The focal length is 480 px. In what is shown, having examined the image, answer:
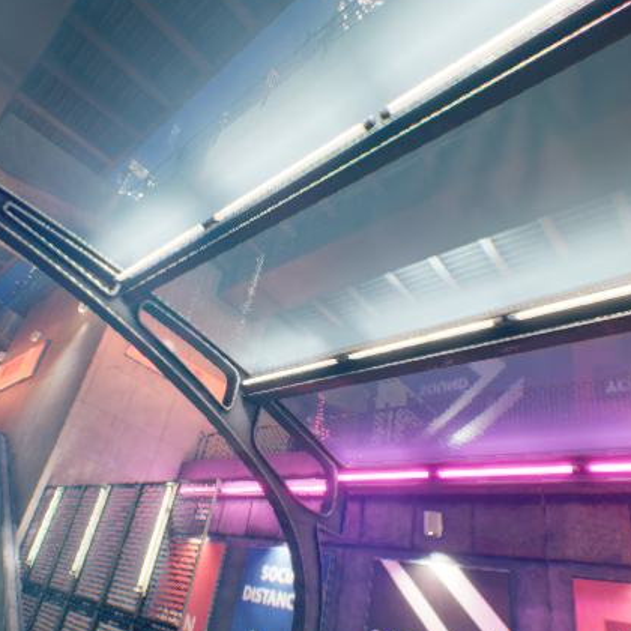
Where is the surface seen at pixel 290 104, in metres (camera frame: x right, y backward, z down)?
(-0.85, -14.90, -6.13)

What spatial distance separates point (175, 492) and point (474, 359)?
18.5ft

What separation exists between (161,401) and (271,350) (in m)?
6.69

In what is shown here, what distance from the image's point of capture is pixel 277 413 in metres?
9.30

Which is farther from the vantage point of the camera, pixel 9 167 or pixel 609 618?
pixel 9 167

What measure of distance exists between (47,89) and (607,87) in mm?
14982

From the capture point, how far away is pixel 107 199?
16.8 metres

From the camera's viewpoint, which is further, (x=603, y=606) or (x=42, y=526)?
(x=42, y=526)

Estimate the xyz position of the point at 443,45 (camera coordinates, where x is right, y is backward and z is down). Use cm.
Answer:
(284, -1231, -614)

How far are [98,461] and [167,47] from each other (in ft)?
38.7

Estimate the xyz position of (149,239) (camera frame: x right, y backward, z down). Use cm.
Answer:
(-615, -1732, -272)

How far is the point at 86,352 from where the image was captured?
15.1 meters

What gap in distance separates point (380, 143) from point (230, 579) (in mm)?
11219

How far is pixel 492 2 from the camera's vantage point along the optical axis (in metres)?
11.9

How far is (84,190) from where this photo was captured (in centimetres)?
1615

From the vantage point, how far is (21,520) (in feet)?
37.6

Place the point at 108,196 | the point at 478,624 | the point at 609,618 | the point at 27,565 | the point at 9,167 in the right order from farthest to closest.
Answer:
the point at 108,196 → the point at 9,167 → the point at 27,565 → the point at 478,624 → the point at 609,618

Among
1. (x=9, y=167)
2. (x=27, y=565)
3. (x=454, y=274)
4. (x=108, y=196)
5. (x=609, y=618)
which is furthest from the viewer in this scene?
(x=454, y=274)

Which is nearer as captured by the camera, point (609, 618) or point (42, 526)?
point (609, 618)

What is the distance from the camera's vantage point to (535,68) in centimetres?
391

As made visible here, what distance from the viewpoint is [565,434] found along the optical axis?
908cm

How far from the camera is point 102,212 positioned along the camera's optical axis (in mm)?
16466

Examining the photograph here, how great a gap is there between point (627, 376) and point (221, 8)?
475 inches
